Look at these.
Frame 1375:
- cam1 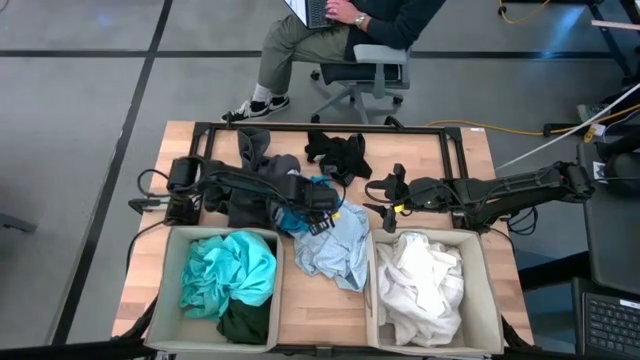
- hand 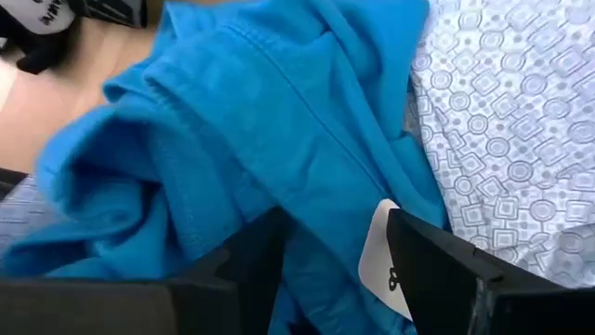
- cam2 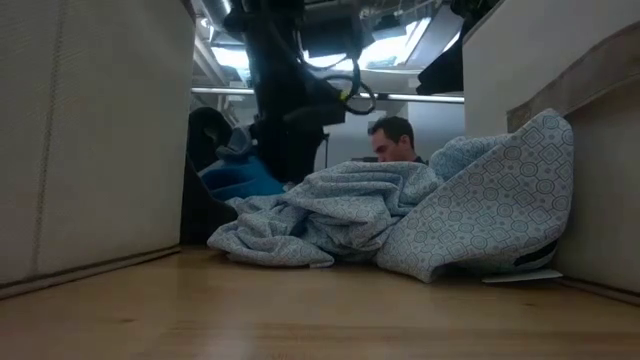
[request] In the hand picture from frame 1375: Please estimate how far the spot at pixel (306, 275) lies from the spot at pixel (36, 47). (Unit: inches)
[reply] approx. 8.0 inches
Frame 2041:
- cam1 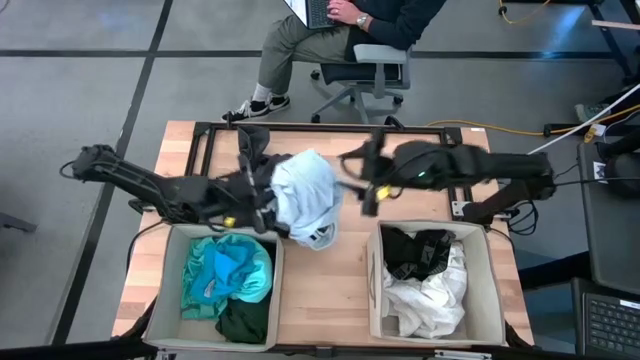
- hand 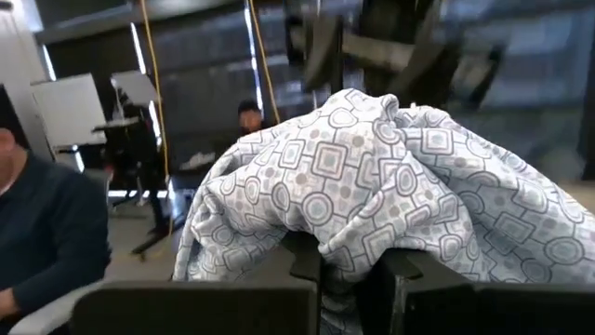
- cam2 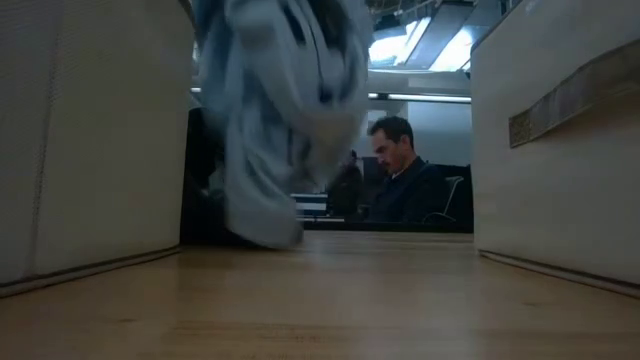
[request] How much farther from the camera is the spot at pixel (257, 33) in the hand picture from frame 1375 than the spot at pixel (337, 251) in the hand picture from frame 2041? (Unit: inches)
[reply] 1.7 inches
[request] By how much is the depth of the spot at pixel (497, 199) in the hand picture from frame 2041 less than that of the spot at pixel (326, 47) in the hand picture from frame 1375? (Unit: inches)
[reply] 1.3 inches
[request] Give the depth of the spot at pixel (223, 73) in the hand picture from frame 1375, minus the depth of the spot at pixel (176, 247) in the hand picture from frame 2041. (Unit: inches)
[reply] -105.4 inches
